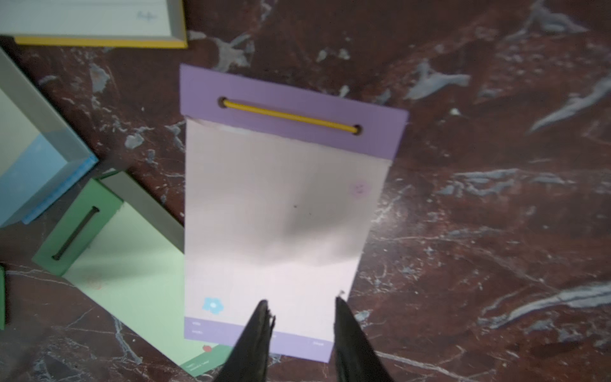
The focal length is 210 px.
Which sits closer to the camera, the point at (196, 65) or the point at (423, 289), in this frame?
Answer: The point at (196, 65)
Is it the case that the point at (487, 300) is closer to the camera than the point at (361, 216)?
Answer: No
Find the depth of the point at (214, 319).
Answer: 0.13m
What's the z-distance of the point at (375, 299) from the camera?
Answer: 0.15m
